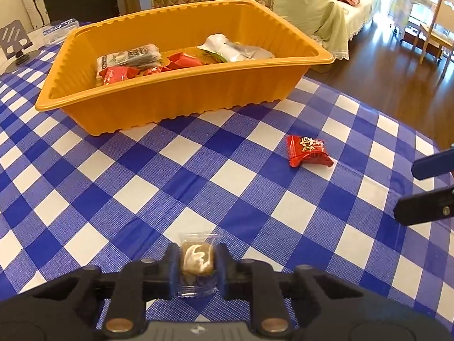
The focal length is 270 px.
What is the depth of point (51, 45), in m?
0.45
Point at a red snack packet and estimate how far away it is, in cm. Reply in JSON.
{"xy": [309, 151], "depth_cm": 20.3}
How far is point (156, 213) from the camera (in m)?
0.20
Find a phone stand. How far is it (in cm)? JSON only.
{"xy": [15, 41], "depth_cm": 37.6}
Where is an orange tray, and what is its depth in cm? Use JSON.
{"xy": [141, 102], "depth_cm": 22.1}
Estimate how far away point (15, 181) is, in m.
0.23
